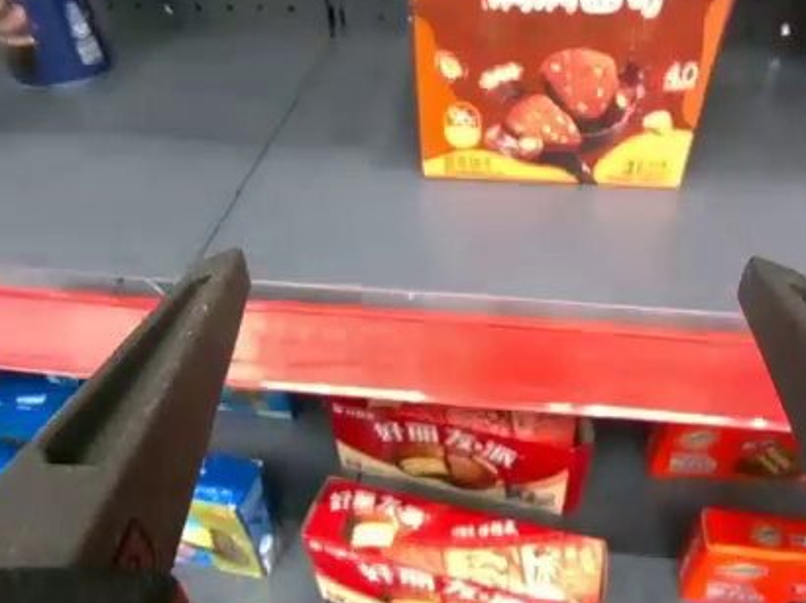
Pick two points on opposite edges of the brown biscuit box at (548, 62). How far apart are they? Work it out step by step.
Actual size ≈ 13.2 cm
Opposite edges: (417, 62), (712, 62)
Apparent size = 712 - 417 = 295 px
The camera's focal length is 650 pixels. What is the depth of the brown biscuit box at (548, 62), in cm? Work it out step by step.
Distance from the camera = focal length · actual size / apparent size = 650 · 13.2 / 295 = 29.1 cm
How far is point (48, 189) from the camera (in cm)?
33.9
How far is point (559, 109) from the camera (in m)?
0.30
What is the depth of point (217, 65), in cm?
44.6
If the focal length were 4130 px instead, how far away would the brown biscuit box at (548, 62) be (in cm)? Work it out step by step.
Distance from the camera = focal length · actual size / apparent size = 4130 · 13.2 / 295 = 184.8 cm
